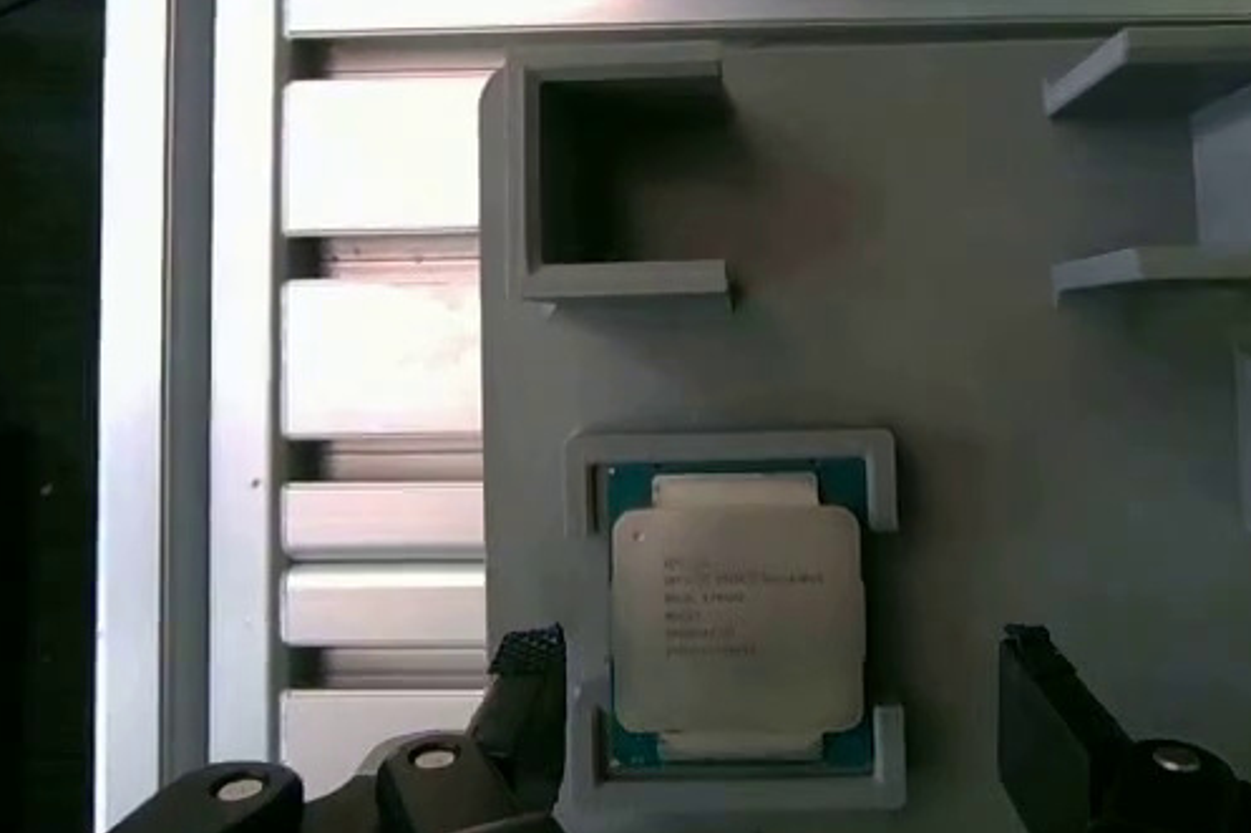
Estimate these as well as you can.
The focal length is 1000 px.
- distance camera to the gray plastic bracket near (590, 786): 17.1 centimetres
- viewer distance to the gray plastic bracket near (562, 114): 16.7 centimetres
